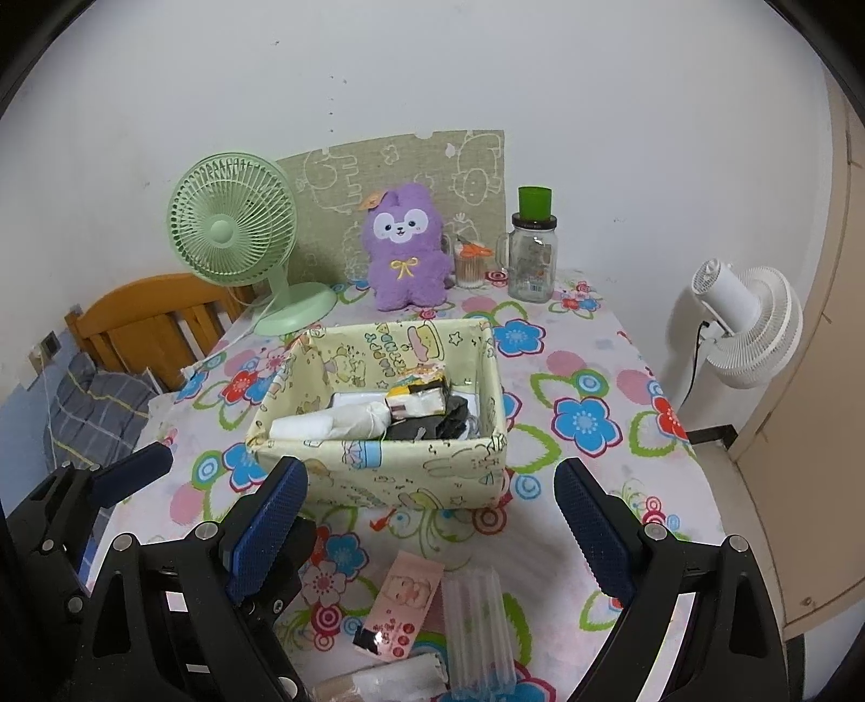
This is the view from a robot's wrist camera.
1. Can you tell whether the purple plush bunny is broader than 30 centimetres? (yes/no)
No.
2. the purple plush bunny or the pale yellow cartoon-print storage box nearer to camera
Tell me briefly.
The pale yellow cartoon-print storage box, by the look of it.
